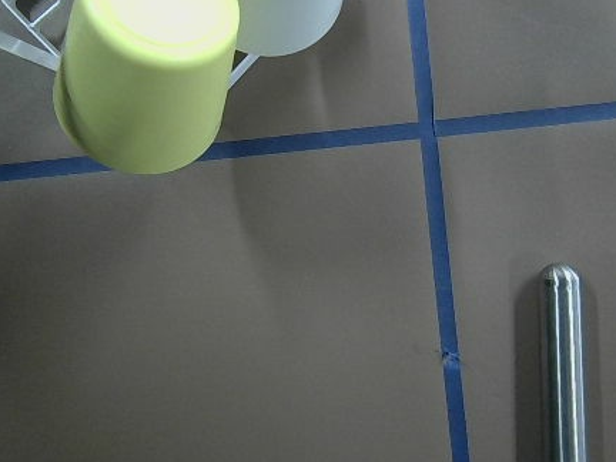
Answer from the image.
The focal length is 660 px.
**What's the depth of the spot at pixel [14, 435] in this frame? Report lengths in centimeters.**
40.6 cm

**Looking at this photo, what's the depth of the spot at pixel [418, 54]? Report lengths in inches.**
14.9 in

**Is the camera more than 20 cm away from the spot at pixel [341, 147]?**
Yes

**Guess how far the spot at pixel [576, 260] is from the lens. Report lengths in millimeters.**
376 mm

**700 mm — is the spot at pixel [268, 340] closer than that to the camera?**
Yes

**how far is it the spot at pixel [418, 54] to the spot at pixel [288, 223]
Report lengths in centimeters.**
12.3 cm

